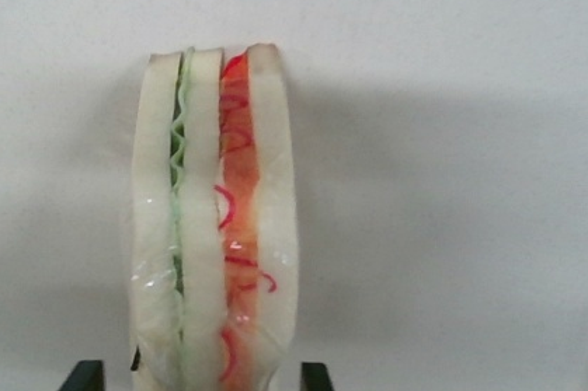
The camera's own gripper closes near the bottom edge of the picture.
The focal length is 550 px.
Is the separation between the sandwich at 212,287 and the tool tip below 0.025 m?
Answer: no
